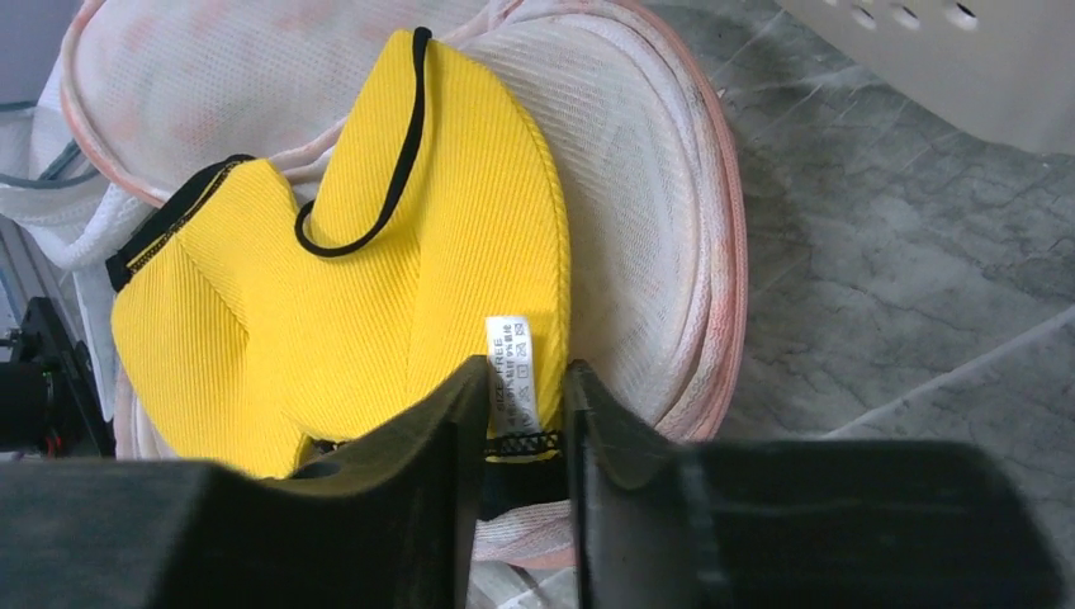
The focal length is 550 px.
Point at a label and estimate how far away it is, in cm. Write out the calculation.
Pixel: (512, 396)
Opposite edges: (506, 316), (517, 433)
Span in pixels = √((517 - 506)² + (433 - 316)²) = 118 px
True span ≈ 2.8 cm
Distance = focal length · true span / span in pixels = 550 · 2.8 / 118 = 13.1 cm
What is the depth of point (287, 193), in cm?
21.5
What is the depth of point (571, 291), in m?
0.157
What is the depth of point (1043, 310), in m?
0.122
